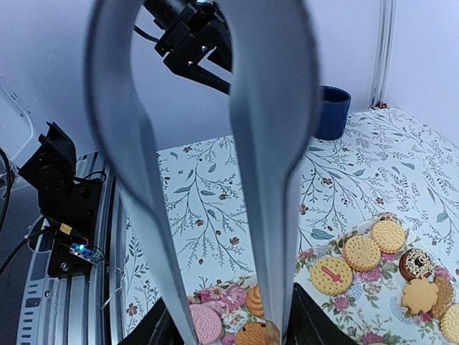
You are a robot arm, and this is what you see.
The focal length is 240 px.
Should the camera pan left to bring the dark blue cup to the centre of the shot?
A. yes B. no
B.
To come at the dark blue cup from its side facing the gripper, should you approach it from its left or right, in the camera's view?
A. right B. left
B.
